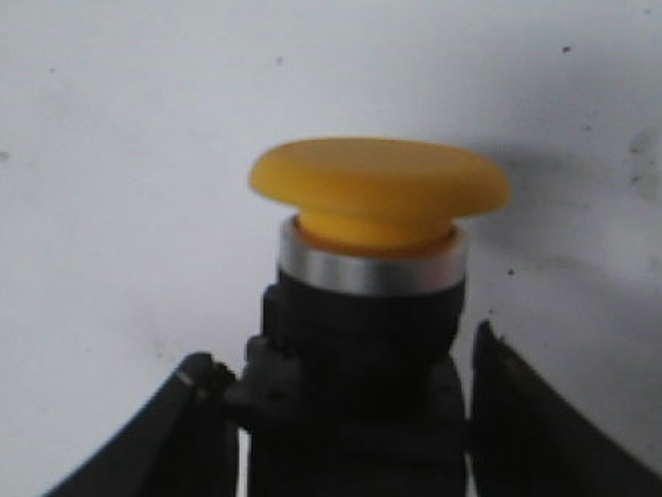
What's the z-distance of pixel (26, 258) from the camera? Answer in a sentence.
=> I'd say 21.1cm.
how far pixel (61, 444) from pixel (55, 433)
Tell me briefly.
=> About 0.3cm, straight-line.
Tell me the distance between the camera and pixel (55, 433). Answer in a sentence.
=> That's 21.8cm.
